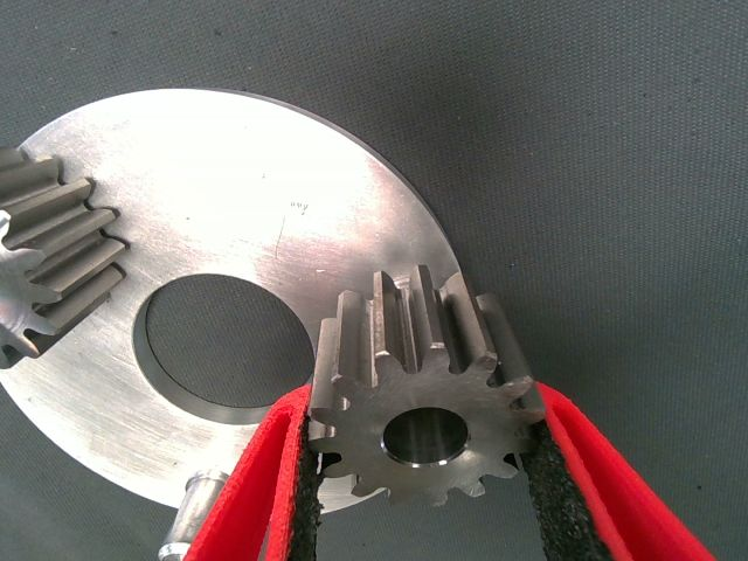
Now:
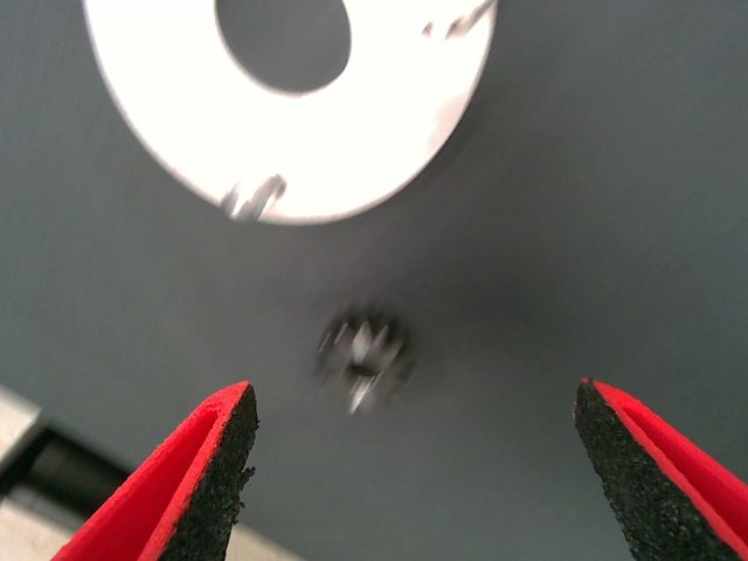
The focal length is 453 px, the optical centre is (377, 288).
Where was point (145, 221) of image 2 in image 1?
[66, 514]
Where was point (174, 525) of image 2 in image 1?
on the gripper
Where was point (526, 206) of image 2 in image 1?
[502, 508]
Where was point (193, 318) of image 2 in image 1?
out of view
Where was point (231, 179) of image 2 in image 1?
[167, 494]
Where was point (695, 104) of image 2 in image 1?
[682, 430]
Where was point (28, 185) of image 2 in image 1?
out of view
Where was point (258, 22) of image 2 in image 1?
[192, 351]
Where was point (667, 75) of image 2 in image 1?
[653, 406]
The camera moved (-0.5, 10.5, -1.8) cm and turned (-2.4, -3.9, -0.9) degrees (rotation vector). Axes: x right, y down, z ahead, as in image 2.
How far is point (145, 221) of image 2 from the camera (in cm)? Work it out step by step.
Same point in image 1: (66, 514)
Lens distortion: small
With the camera's turn undone = (66, 514) rotated by (2.4, 3.9, 0.9) degrees = (112, 478)
Shift in y = 478 − 221 = 257 px
Pixels from centre = 478 − 288 = 190 px
Depth = (focal length × move down − pixels from centre × move ahead) ÷ shift = (453 × 10.5 − 190 × (-1.8)) ÷ 257 = (4756.5 − (-342)) ÷ 257 = 5098.5 ÷ 257 = 19.8 cm
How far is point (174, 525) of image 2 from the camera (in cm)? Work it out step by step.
Same point in image 1: it moves with the camera, so can't triangulate
Estimated depth ≈ 6.0 cm
